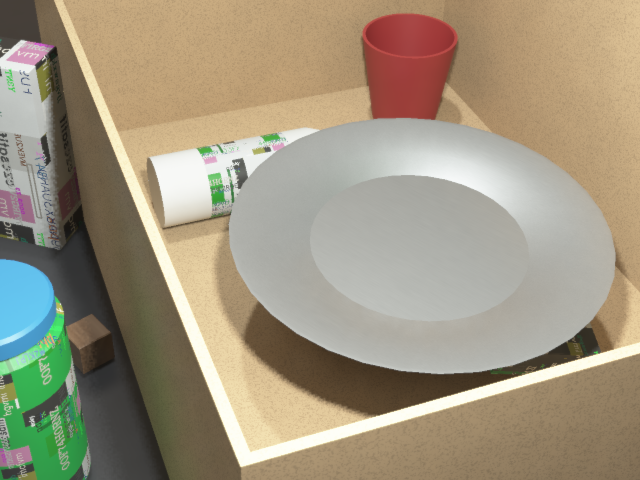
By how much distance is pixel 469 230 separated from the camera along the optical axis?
2.420ft

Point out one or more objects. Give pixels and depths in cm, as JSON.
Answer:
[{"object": "plate", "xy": [422, 245], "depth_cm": 72.4}, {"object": "block", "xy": [90, 343], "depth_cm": 73.8}]

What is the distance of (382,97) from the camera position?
98.0 centimetres

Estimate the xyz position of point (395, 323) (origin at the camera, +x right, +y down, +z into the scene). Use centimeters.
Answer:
(4.8, 5.3, 66.3)

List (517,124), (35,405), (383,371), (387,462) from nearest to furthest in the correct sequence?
(387,462) → (35,405) → (383,371) → (517,124)

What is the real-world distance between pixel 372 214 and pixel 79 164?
240 millimetres

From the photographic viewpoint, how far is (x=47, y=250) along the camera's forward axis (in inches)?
33.79

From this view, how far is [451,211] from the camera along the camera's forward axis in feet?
2.47

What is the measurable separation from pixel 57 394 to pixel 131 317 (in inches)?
3.79

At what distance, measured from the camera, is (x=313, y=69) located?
103.2 centimetres

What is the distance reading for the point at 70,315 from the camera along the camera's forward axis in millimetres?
798

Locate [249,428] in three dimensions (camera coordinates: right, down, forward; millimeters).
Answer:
(-48, 128, 709)

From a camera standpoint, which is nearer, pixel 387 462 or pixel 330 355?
pixel 387 462

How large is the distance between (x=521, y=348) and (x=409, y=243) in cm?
12.4

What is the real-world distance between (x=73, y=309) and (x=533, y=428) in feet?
1.45

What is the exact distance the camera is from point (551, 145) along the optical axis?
2.967 feet

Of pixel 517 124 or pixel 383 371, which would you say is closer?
pixel 383 371

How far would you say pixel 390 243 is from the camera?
724mm
